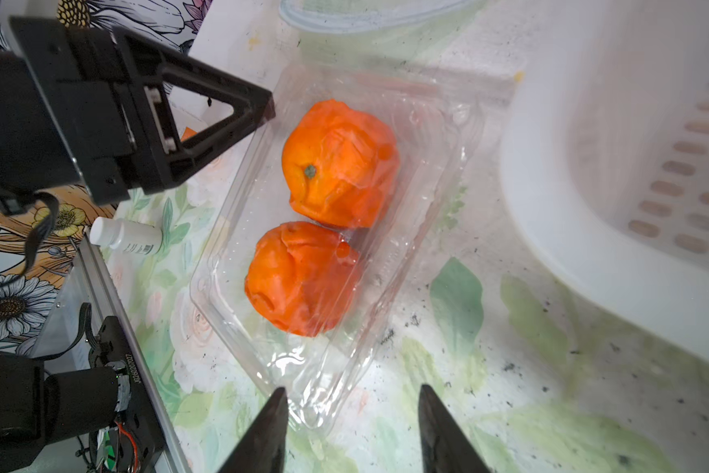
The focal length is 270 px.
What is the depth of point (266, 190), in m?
0.26
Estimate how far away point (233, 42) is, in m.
0.34
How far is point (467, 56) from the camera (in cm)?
18.6
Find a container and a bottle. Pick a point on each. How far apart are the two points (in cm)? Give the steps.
Container: at (435, 117), depth ≈ 19.1 cm
Bottle: at (136, 238), depth ≈ 31.9 cm
Gap in the image plane ≈ 31.8 cm
Depth gap = 31.9 - 19.1 = 12.8 cm
Total distance = √(gap in the image plane² + depth gap²) = √(31.8² + 12.8²) = 34.3 cm
